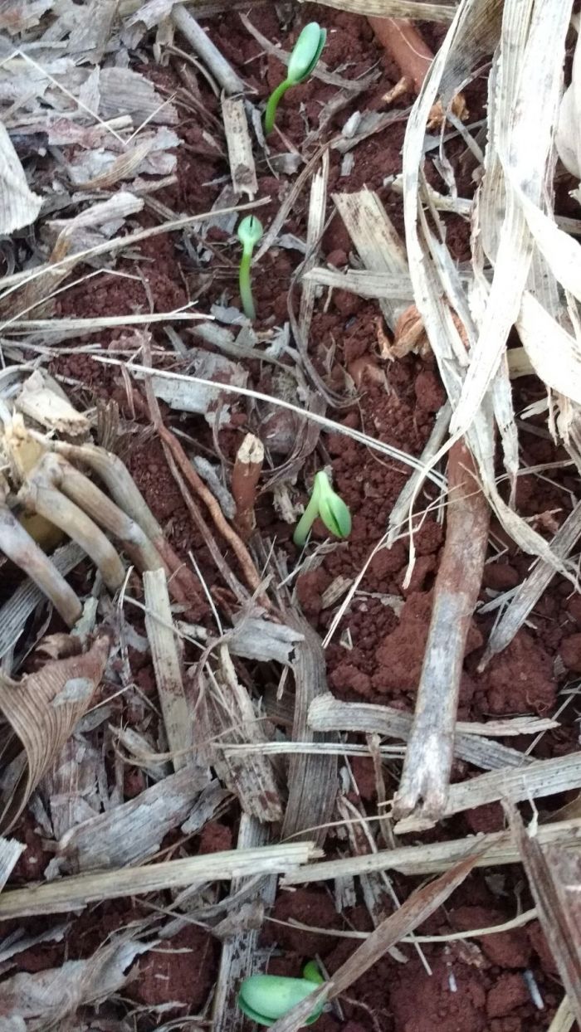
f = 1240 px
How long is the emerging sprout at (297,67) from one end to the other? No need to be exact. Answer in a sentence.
The span of the emerging sprout at (297,67) along its longest direction is 5 cm.
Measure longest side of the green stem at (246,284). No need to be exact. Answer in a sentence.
The physical length of the green stem at (246,284) comes to roughly 3 cm.
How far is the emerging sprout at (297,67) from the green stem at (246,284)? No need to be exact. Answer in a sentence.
The emerging sprout at (297,67) and the green stem at (246,284) sit about 9 cm from each other.
